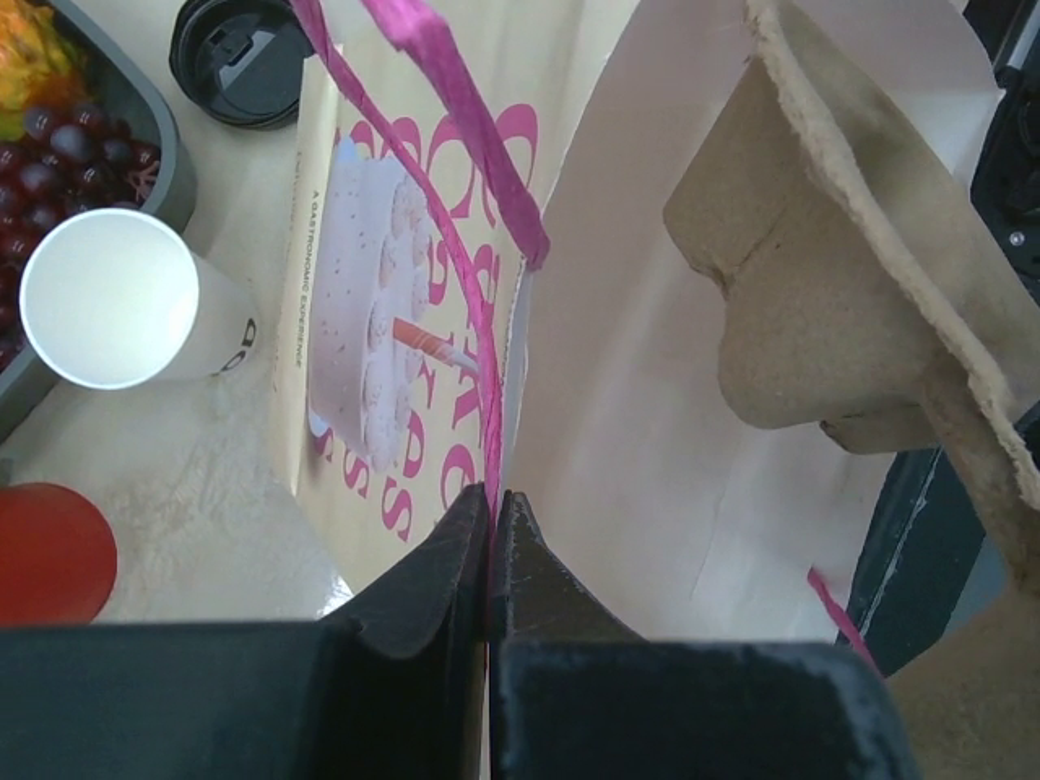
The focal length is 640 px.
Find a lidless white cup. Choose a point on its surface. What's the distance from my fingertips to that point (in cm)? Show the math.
Where the fingertips would meet: at (495, 499), depth: about 14.8 cm
Lidless white cup: at (124, 309), depth: about 31.9 cm
Ahead = object depth - fingertip depth = 31.9 - 14.8 = 17.1 cm
Right of the fingertips: about -19.8 cm
Down from the fingertips: about -6.8 cm
Straight-line distance = sqrt(ahead^2 + right^2 + down^2) = sqrt(17.1^2 + (-19.8)^2 + (-6.8)^2) = 27.0 cm
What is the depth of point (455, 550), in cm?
10.1
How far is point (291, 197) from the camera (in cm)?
42.2
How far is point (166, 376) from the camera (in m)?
0.328
